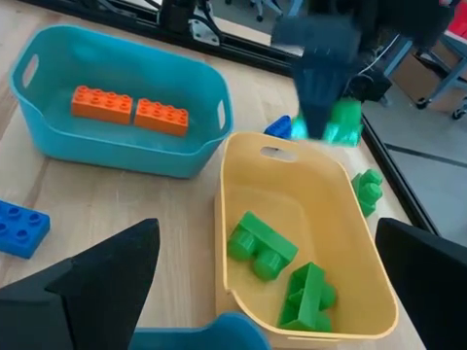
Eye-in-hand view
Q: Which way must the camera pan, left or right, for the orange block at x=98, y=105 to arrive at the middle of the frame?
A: left
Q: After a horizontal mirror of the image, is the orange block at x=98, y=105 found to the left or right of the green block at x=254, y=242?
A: right
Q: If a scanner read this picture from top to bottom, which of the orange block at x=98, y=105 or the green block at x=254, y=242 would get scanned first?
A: the orange block
